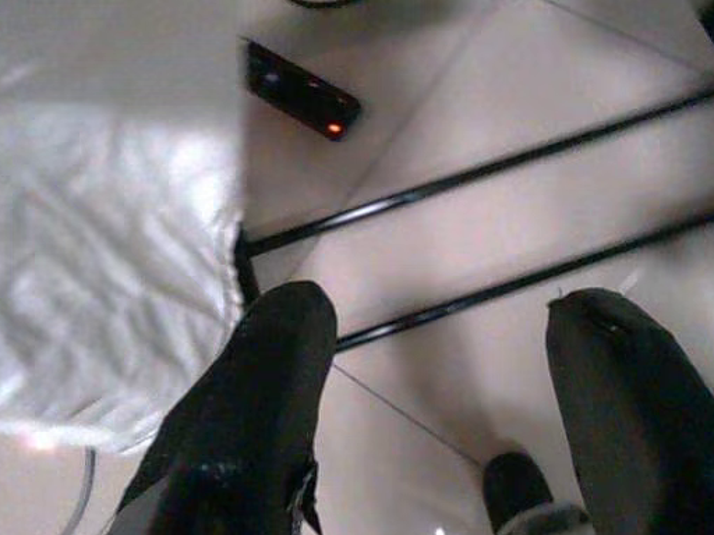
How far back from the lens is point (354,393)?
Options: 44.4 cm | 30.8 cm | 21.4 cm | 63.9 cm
63.9 cm
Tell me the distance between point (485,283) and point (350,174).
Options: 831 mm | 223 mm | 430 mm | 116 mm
223 mm
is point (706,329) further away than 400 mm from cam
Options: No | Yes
Yes
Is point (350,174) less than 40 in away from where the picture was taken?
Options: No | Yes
Yes
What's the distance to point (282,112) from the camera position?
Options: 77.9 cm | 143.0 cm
77.9 cm
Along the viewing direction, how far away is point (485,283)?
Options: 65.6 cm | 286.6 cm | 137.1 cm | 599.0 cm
65.6 cm
